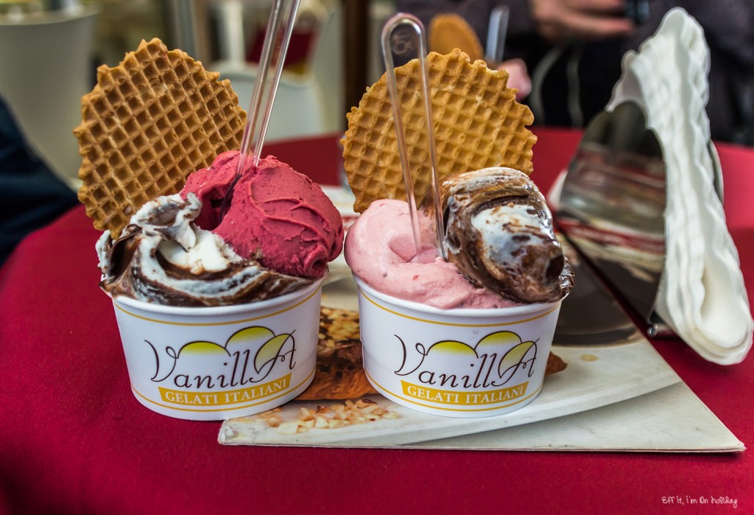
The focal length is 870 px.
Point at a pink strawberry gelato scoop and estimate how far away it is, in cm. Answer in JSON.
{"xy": [269, 214], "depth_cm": 34.7}
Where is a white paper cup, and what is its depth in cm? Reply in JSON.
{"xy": [220, 354], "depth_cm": 34.5}
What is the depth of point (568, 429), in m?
0.348
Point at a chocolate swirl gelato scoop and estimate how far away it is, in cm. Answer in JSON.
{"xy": [182, 261], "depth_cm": 33.6}
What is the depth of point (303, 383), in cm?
37.1
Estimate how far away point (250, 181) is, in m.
0.360
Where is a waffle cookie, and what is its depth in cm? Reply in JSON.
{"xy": [150, 130], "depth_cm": 38.9}
